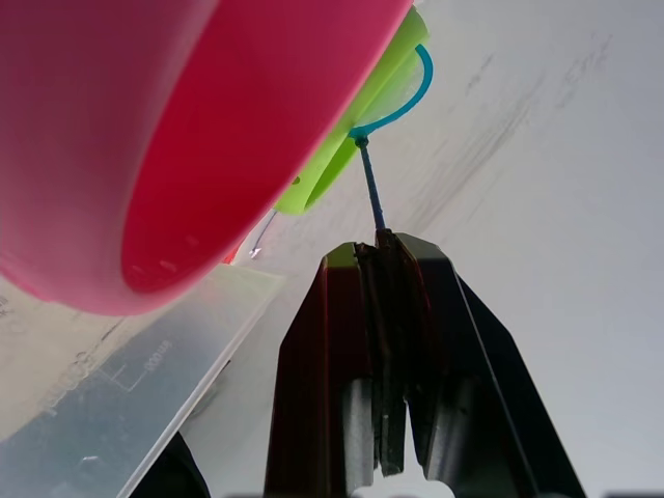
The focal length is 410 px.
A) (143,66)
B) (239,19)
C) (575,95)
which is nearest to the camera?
(143,66)

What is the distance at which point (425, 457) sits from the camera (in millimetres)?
67

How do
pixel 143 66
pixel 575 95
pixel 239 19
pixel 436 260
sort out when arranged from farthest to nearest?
pixel 575 95 → pixel 239 19 → pixel 436 260 → pixel 143 66

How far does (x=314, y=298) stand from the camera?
0.07m

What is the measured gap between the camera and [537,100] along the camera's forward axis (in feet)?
2.14

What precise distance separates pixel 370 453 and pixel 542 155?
0.70 m

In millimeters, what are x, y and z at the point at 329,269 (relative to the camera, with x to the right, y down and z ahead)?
(0, 5, 79)

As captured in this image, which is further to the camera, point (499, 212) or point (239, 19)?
point (499, 212)

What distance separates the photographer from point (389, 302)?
0.237 feet

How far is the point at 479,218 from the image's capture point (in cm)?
68.3

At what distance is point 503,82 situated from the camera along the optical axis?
0.68 metres

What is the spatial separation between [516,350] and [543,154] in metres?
0.68

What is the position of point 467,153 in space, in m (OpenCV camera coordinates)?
(0.244, -0.164, 0.716)

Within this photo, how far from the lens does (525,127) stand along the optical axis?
2.145 ft

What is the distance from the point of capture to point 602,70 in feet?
2.01

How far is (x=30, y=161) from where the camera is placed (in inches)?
2.05

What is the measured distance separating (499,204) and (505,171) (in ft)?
0.18

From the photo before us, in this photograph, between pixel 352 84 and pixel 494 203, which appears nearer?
pixel 352 84

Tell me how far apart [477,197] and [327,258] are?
65.3 cm

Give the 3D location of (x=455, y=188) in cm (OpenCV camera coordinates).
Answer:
(21.7, -9.8, 69.4)

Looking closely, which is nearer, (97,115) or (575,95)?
(97,115)

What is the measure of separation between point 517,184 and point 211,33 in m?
0.65

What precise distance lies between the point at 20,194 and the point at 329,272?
4.9cm
